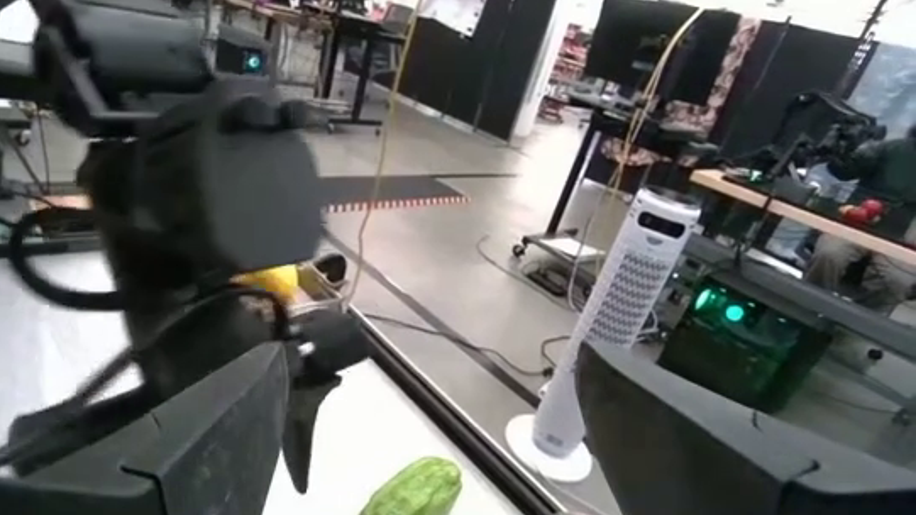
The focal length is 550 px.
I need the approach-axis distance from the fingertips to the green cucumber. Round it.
Still 0.23 meters.

